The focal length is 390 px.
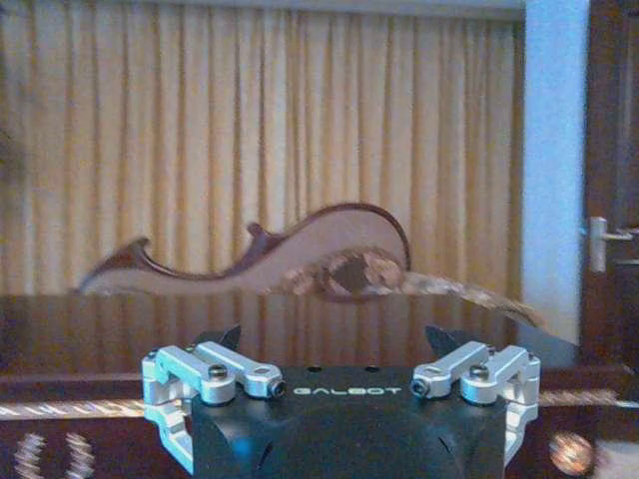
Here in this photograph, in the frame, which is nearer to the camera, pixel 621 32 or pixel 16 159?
pixel 621 32

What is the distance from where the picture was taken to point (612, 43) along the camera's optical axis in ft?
5.587

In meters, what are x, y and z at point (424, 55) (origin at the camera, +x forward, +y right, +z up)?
(2.619, 0.733, 1.261)

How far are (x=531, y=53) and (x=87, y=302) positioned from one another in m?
2.469

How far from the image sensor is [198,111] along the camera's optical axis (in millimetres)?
2478

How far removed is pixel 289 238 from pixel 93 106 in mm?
1555

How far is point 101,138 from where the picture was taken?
95.91 inches

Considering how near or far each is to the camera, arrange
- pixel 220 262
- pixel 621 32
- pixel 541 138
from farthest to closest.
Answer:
pixel 220 262
pixel 541 138
pixel 621 32

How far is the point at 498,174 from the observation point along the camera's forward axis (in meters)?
2.686

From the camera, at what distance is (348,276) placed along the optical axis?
1.746 metres

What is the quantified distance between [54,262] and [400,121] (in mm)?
2416

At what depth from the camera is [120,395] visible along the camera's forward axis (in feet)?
1.254

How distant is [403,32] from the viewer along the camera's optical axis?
2602 mm

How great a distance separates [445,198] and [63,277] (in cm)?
255.0

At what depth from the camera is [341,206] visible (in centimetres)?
204.1

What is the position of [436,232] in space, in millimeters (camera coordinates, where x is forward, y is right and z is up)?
(2657, 821, 70)

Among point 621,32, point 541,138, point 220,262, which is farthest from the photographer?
point 220,262

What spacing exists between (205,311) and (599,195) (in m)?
1.843

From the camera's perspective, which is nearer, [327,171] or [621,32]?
[621,32]

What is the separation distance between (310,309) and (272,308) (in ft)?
0.215

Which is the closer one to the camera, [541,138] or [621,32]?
[621,32]

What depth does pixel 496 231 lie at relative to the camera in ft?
8.838

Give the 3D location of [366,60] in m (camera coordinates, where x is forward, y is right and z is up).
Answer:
(2.582, 0.338, 1.208)
